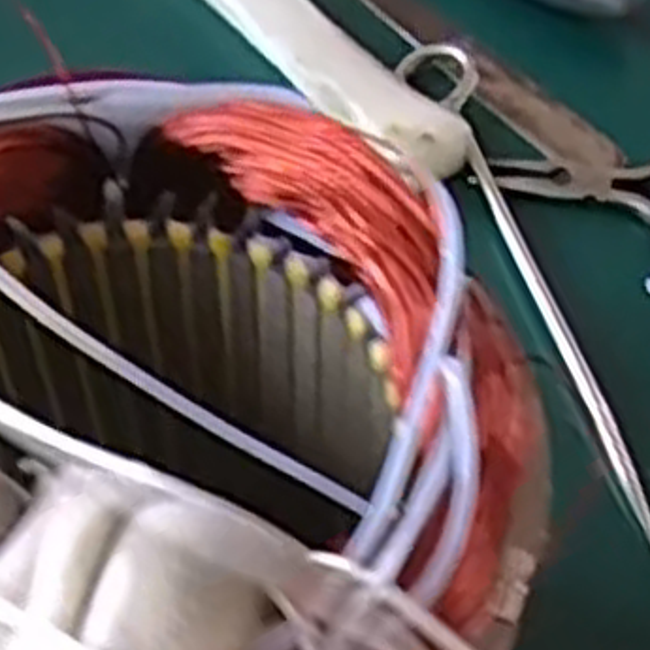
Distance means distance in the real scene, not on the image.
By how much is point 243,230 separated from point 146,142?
27 mm

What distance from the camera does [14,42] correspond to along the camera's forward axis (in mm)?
528

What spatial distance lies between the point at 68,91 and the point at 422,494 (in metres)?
0.110

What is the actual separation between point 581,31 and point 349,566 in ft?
1.272

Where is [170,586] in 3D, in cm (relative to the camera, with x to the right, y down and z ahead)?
(-2.1, 3.5, 17.2)

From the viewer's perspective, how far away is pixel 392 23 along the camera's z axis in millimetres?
530

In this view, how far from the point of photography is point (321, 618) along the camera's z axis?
0.192 metres

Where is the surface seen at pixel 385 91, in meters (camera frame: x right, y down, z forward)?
(0.022, -0.084, 0.478)

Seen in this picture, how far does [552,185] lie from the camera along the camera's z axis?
1.537ft

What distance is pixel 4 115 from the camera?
254mm

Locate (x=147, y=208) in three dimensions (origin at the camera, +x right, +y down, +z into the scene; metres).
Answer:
(-0.037, -0.024, 0.276)

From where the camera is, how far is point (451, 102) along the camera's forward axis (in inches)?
19.59

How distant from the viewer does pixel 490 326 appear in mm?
245

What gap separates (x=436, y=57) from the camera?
1.660 ft

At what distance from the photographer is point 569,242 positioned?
0.455 meters
